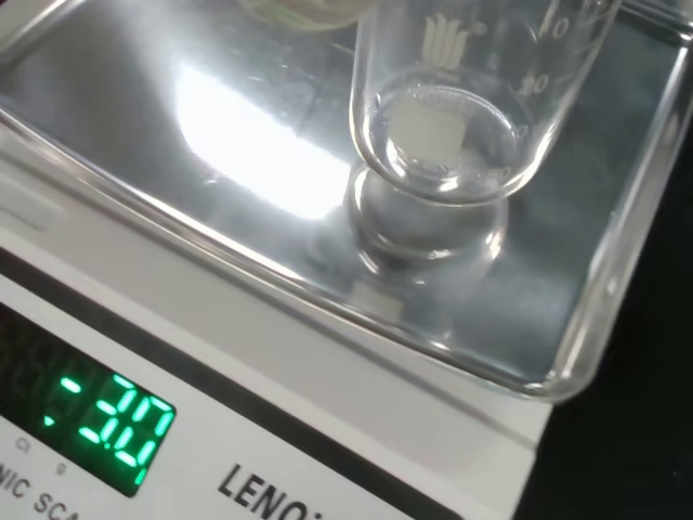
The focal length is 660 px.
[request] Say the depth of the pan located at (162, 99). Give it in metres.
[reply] Approximately 0.185 m.
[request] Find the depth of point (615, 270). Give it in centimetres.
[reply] Approximately 16.5 cm.
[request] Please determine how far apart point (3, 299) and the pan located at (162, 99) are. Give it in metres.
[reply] Approximately 0.069 m.
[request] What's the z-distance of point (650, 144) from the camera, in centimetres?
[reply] Approximately 18.9 cm.
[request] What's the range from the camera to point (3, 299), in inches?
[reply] Approximately 7.0 in.
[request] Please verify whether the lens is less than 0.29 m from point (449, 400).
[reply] Yes.
